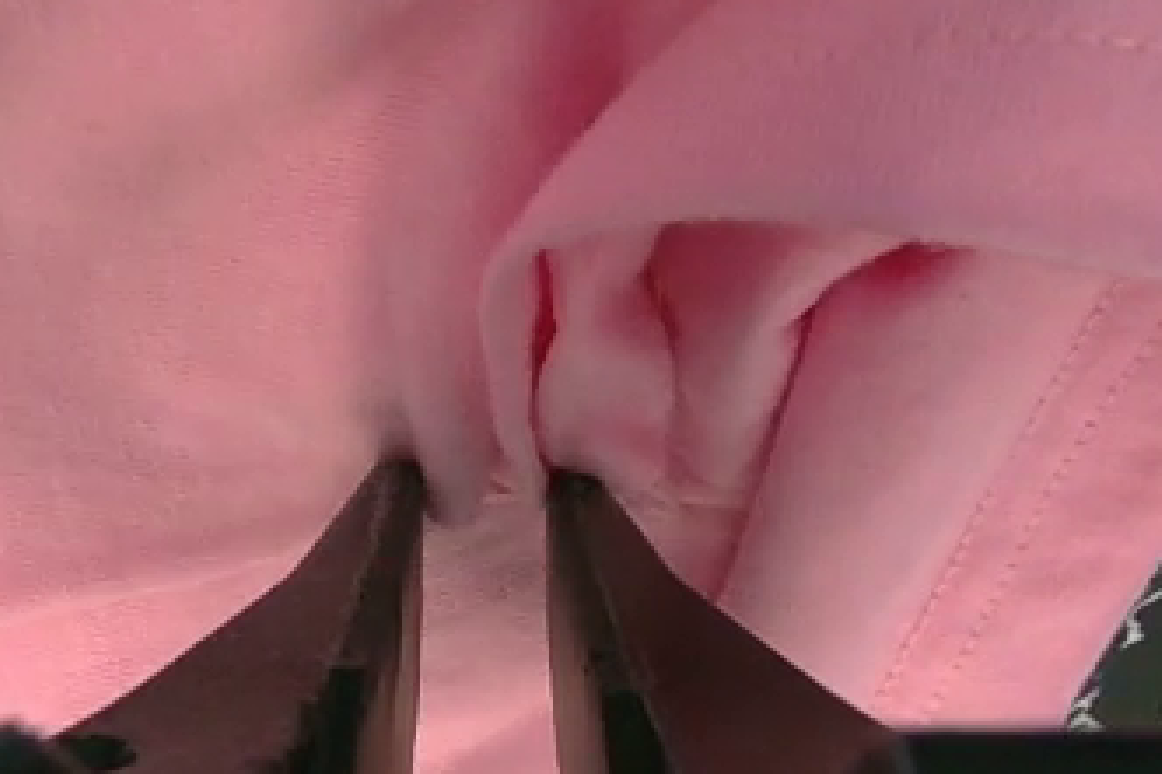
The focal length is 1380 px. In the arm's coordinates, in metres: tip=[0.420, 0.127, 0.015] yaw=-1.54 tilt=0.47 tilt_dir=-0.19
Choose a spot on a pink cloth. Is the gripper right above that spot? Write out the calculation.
Pink cloth: at (789, 61)
Where the gripper would land: (480, 498)
Error right in the image ~ 0.023 m
Error up in the image ~ 0.052 m
Image right, in the arm's axes = (cos(yaw), sin(yaw)) = (cos(-1.54), sin(-1.54)) = (0.031, -1.000)
Image up, in the arm's axes = (-sin(yaw), cos(yaw)) = (1.000, 0.031)
Move = error right * image right + error up * image up = 0.023 * (0.031, -1.000) + 0.052 * (1.000, 0.031) = (0.053, -0.021) m
Target = tip + move = (0.420, 0.127) + (0.053, -0.021) = (0.473, 0.106) m
Length of the move = sqrt(0.053**2 + (-0.021)**2) = 0.057 m
Lined up (within 0.02 m)? 0.057 >= 0.02, so no
